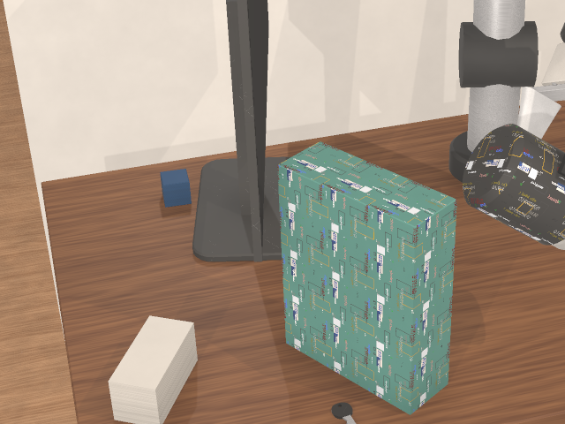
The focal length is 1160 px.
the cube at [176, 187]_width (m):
0.03
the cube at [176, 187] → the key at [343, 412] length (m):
0.42
